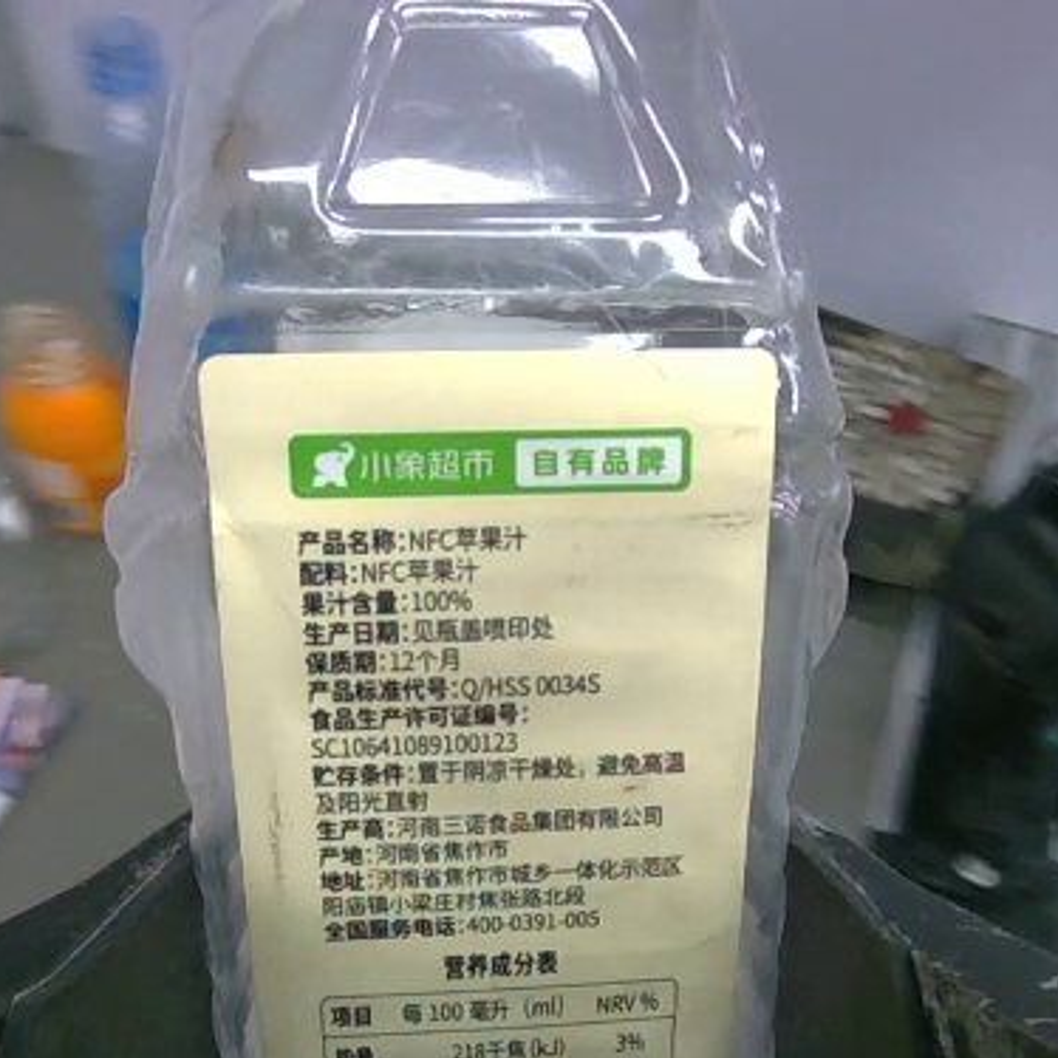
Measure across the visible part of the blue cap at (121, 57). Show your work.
Actual span ≈ 3.1 cm
Edges: (86, 62), (158, 52)
Apparent span = √((158 - 86)² + (62 - 52)²) = 73 px
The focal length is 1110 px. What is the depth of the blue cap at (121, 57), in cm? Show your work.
Distance from the camera = focal length · actual span / apparent span = 1110 · 3.1 / 73 = 47.1 cm
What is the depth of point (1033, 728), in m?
0.482
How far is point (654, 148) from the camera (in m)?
0.101
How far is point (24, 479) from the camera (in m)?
0.615
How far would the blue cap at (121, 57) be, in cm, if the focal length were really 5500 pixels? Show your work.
Distance from the camera = focal length · actual span / apparent span = 5500 · 3.1 / 73 = 233.6 cm
